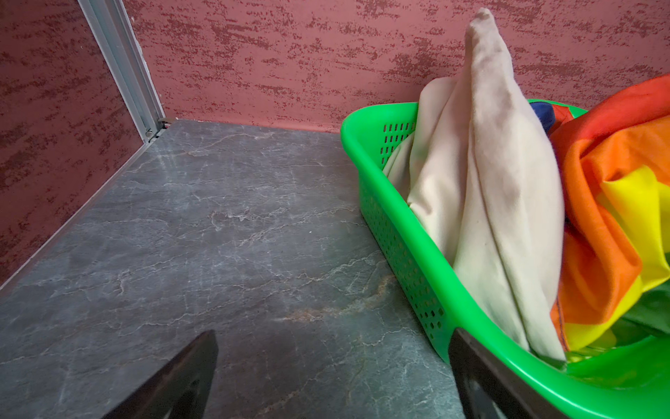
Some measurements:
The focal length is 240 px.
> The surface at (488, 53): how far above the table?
0.163m
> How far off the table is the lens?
0.195m
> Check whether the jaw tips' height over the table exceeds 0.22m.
No
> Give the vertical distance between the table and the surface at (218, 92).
0.036m
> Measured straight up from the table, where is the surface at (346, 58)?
0.102m
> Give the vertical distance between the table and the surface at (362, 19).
0.151m
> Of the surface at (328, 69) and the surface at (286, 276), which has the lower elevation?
The surface at (286, 276)
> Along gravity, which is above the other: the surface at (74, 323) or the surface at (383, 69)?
The surface at (383, 69)
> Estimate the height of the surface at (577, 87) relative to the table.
0.097m
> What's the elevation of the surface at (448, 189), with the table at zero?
0.088m
